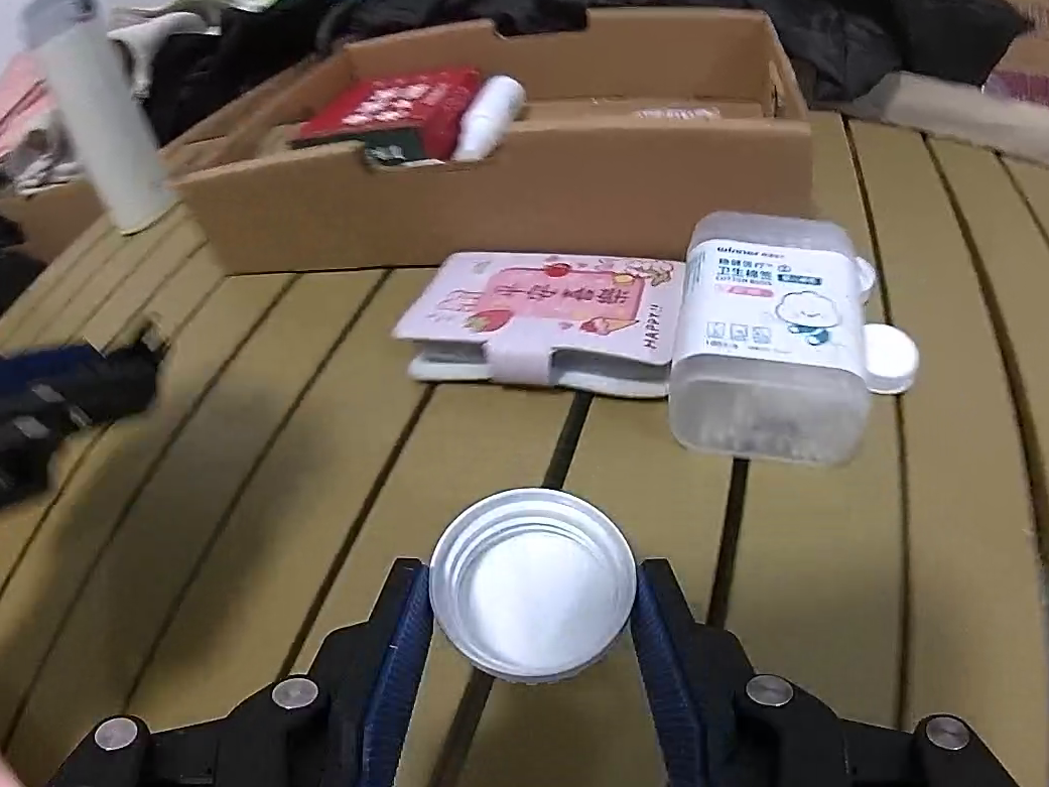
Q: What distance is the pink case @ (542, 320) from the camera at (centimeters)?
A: Maybe 21.9 centimeters.
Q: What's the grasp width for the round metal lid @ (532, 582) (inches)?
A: 1.6 inches
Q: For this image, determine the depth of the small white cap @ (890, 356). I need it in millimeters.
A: Around 201 millimeters.
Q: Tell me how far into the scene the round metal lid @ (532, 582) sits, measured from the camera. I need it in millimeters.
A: 115 millimeters or so.
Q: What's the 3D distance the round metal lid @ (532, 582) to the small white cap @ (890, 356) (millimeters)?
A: Around 166 millimeters.
